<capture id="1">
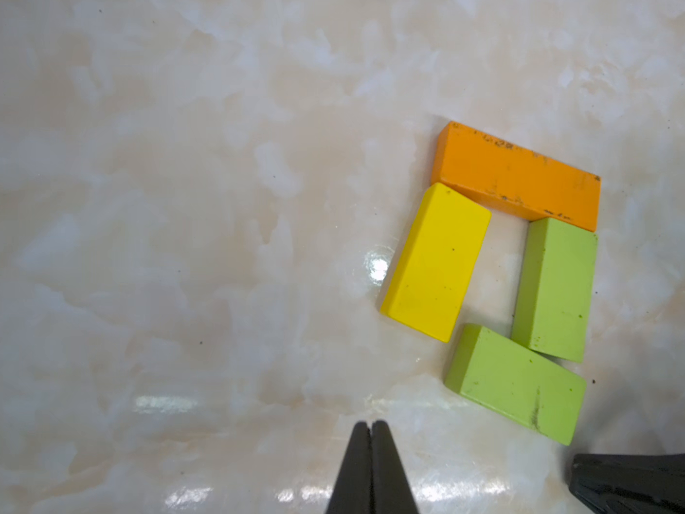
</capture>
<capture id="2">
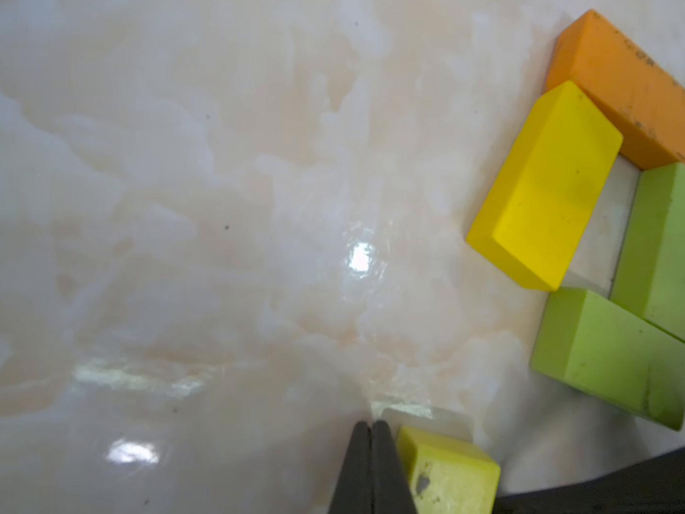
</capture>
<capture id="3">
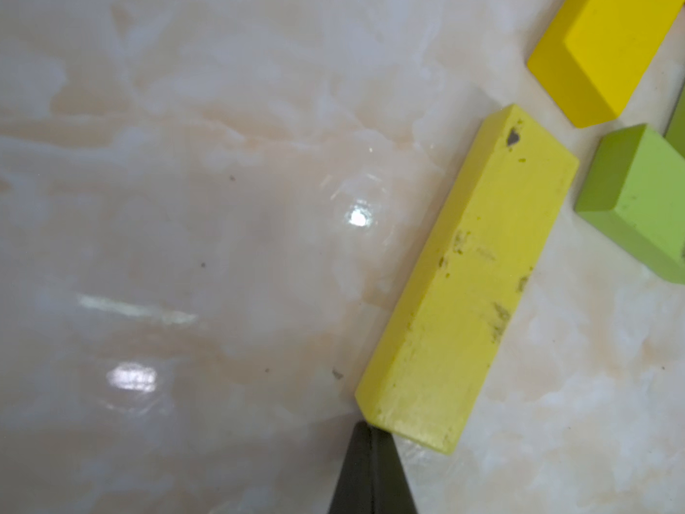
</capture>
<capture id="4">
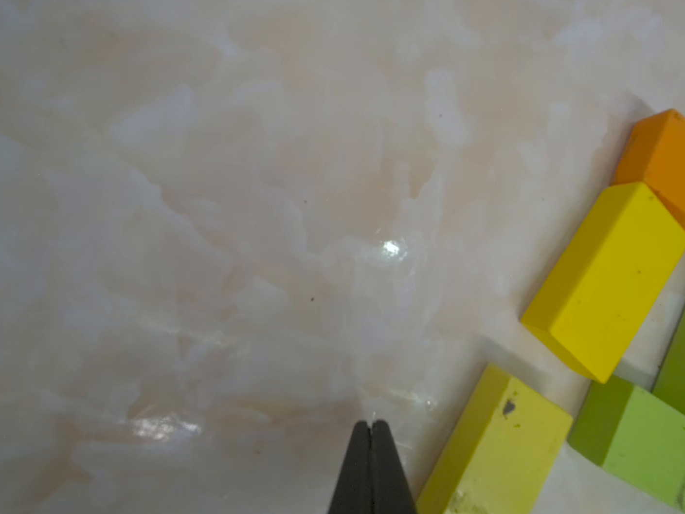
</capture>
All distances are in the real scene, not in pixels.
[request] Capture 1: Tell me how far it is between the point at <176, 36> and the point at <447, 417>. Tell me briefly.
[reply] About 19.8cm apart.
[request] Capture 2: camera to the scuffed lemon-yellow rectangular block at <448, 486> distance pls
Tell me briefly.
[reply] About 8.4cm.
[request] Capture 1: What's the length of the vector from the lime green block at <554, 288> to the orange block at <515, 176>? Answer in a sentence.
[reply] I get 5.2cm.
